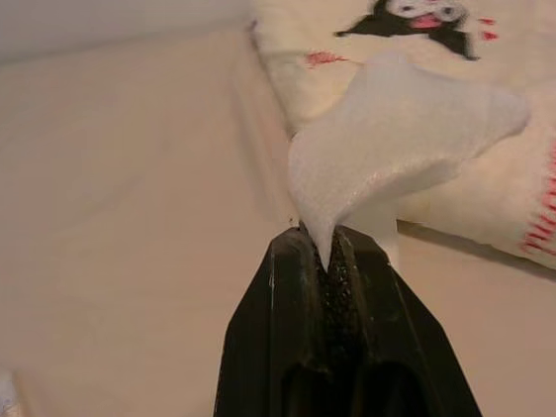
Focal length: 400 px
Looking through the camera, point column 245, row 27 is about 79.3 cm away.
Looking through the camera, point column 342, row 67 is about 56.6 cm away.
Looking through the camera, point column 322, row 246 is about 8.2 cm away.
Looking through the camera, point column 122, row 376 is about 37.2 cm away.
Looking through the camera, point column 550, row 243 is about 36.7 cm away.
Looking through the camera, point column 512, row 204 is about 36.8 cm away.
